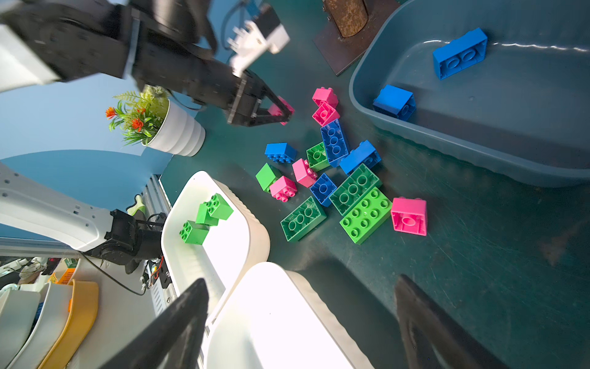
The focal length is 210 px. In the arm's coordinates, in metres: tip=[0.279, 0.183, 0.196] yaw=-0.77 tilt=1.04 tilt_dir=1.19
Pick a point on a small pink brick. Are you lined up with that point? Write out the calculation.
Small pink brick: at (408, 209)
Spot straight below the gripper: (383, 281)
Error right in the picture ≈ 0.044 m
Error up in the picture ≈ 0.064 m
Picture right, in the arm's axes = (cos(yaw), sin(yaw)) = (cos(-0.77), sin(-0.77)) = (0.718, -0.696)
Picture up, in the arm's axes = (-sin(yaw), cos(yaw)) = (0.696, 0.718)
Move = error right · picture right + error up · picture up = 0.044 · (0.718, -0.696) + 0.064 · (0.696, 0.718) = (0.076, 0.015) m
New position = tip + move = (0.279, 0.183) + (0.076, 0.015) = (0.355, 0.198) m
Distance to move = √(0.076² + 0.015²) = 0.077 m
Lined up (within 0.02 m)? 0.077 ≥ 0.02, so no
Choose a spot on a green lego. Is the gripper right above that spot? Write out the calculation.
Green lego: at (308, 216)
Spot straight below the gripper: (383, 281)
Error right in the picture ≈ -0.084 m
Error up in the picture ≈ 0.080 m
Picture right, in the arm's axes = (cos(yaw), sin(yaw)) = (cos(-0.77), sin(-0.77)) = (0.718, -0.696)
Picture up, in the arm's axes = (-sin(yaw), cos(yaw)) = (0.696, 0.718)
Move = error right · picture right + error up · picture up = -0.084 · (0.718, -0.696) + 0.080 · (0.696, 0.718) = (-0.005, 0.116) m
New position = tip + move = (0.279, 0.183) + (-0.005, 0.116) = (0.274, 0.299) m
Distance to move = √((-0.005)² + 0.116²) = 0.116 m
Lined up (within 0.02 m)? 0.116 ≥ 0.02, so no
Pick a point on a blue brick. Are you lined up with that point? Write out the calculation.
Blue brick: at (458, 55)
Spot straight below the gripper: (383, 281)
Error right in the picture ≈ 0.135 m
Error up in the picture ≈ 0.227 m
Picture right, in the arm's axes = (cos(yaw), sin(yaw)) = (cos(-0.77), sin(-0.77)) = (0.718, -0.696)
Picture up, in the arm's axes = (-sin(yaw), cos(yaw)) = (0.696, 0.718)
Move = error right · picture right + error up · picture up = 0.135 · (0.718, -0.696) + 0.227 · (0.696, 0.718) = (0.255, 0.069) m
New position = tip + move = (0.279, 0.183) + (0.255, 0.069) = (0.534, 0.252) m
Distance to move = √(0.255² + 0.069²) = 0.264 m
Lined up (within 0.02 m)? 0.264 ≥ 0.02, so no
